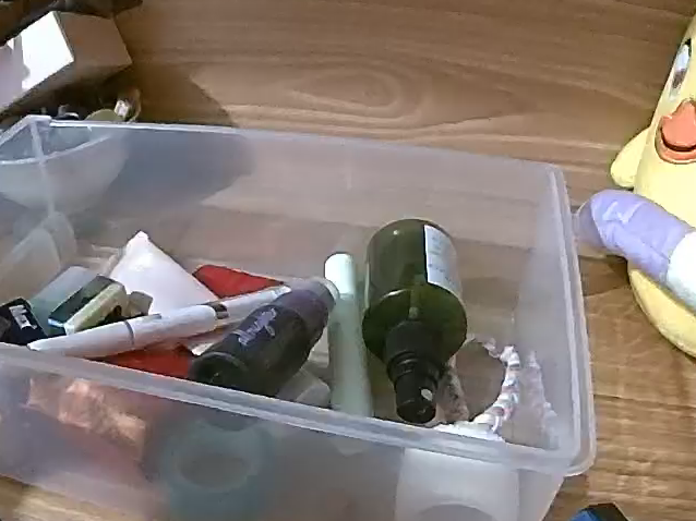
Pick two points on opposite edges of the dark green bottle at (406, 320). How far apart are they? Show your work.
Actual span ≈ 4.0 cm
Endpoints: (362, 320), (466, 320)
Apparent span = 466 - 362 = 104 px
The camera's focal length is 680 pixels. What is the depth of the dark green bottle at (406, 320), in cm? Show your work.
Depth = focal length * actual span / apparent span = 680 * 4.0 / 104 = 26.2 cm
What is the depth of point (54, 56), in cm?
33.1
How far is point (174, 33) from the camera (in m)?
0.382
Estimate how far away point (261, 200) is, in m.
0.310
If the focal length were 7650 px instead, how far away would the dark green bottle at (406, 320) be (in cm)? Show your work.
Depth = focal length * actual span / apparent span = 7650 * 4.0 / 104 = 294.2 cm
